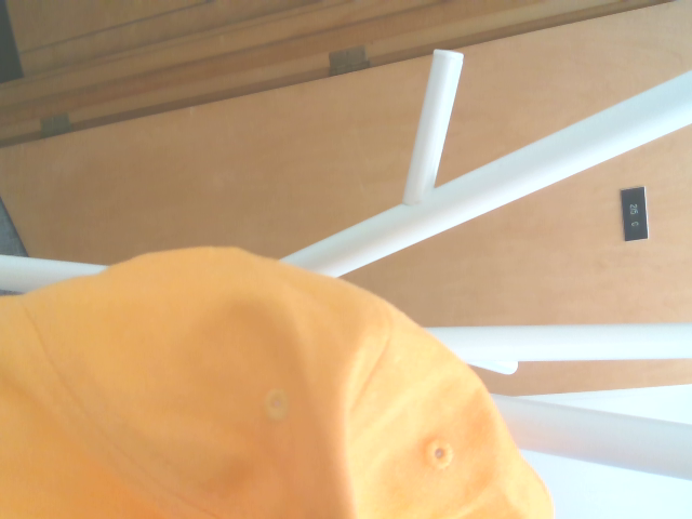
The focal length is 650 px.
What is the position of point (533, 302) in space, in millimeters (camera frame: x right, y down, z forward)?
(489, 128, 1725)

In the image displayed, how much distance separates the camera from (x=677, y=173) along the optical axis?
1524 millimetres

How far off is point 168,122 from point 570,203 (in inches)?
42.97

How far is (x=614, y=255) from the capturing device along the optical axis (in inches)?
63.89

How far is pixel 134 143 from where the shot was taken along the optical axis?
73.60 inches

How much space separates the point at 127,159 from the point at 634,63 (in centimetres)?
134.4

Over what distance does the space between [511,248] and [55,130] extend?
1.376 m

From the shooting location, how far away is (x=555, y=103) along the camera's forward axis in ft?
5.099

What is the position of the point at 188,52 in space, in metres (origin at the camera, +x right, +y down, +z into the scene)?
(-0.439, -0.557, 1.827)

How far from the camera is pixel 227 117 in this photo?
178.7cm

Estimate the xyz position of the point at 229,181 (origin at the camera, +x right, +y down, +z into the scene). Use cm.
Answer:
(-32.8, -20.2, 183.3)

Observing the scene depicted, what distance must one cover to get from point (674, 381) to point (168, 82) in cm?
156.6

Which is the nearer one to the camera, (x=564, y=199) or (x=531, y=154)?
(x=531, y=154)

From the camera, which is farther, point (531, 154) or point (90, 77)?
point (90, 77)

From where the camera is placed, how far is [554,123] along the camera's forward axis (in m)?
1.569

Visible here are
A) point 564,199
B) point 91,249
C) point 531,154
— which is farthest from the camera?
point 91,249

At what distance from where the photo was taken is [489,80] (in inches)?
62.37

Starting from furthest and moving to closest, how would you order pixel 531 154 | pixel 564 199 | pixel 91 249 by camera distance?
pixel 91 249 > pixel 564 199 > pixel 531 154

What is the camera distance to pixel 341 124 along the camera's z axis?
1.729 meters

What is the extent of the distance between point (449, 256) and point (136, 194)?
914 mm

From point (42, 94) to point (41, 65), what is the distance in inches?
3.54

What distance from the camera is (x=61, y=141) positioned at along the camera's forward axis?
193.2 centimetres

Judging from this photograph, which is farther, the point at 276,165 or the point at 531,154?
the point at 276,165
